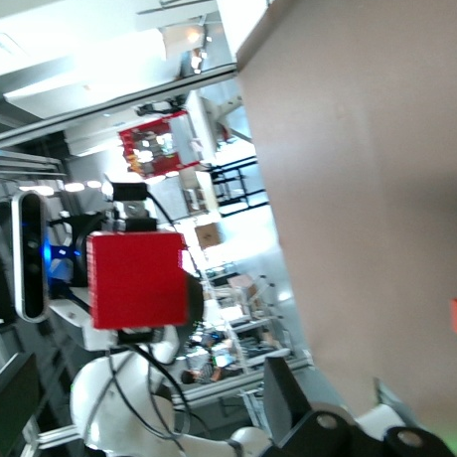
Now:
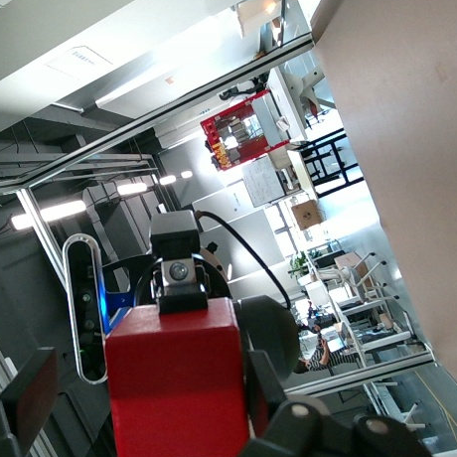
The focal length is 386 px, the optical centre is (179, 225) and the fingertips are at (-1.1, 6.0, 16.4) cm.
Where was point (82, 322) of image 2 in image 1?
[28, 265]
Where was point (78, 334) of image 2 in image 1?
[24, 276]
